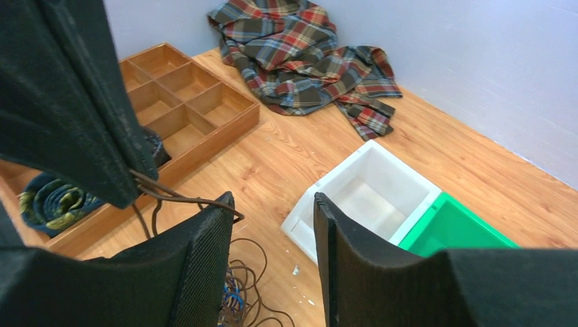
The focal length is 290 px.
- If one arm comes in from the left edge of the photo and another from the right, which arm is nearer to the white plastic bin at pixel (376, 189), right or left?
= right
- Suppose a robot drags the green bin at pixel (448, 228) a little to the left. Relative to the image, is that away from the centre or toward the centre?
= toward the centre
